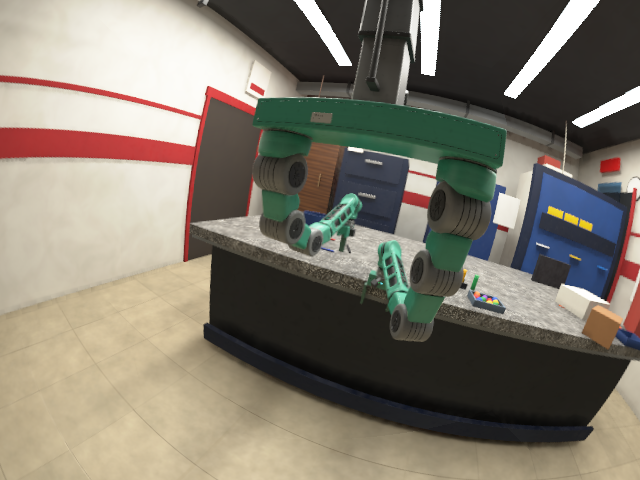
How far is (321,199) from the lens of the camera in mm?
3417

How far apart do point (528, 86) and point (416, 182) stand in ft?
8.169

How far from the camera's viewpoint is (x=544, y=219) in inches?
74.07

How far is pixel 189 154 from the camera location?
2.486 m

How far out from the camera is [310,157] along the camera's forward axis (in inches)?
133.25

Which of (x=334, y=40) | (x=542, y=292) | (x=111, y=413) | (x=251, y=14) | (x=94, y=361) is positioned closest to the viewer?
(x=111, y=413)

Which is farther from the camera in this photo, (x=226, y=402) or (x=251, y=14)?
(x=251, y=14)

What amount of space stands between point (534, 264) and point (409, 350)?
201.6 cm

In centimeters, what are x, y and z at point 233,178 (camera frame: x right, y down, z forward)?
(-120.6, -85.7, 333.1)

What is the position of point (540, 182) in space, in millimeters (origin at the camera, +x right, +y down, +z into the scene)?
(2289, -597, 1887)

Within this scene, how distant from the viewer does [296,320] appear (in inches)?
54.41

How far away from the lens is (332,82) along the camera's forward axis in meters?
3.933

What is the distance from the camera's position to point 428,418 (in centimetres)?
106.2

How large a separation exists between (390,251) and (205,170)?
8.695 ft

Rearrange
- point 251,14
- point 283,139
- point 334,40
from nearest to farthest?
point 283,139
point 251,14
point 334,40

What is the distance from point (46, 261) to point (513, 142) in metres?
6.325

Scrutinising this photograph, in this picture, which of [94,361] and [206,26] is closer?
[94,361]

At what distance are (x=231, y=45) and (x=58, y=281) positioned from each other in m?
3.191

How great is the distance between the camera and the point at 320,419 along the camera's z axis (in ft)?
3.830

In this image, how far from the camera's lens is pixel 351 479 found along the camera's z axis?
2.620 ft

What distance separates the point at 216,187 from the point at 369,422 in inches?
119.46

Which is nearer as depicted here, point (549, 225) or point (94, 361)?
point (94, 361)

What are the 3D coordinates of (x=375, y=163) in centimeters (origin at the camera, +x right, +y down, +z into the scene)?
(63.6, -87.6, 277.3)
